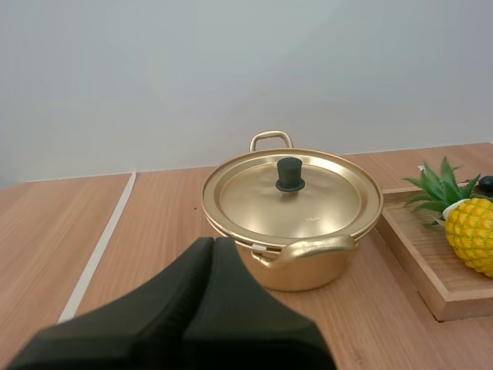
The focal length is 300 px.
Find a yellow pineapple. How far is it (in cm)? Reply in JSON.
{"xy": [471, 230], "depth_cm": 25.6}
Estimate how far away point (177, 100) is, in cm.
44.1
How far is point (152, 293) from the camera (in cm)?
7.7
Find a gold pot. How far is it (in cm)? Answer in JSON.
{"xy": [301, 254], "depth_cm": 19.9}
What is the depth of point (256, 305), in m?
0.070
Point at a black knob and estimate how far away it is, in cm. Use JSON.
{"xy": [290, 175], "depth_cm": 27.6}
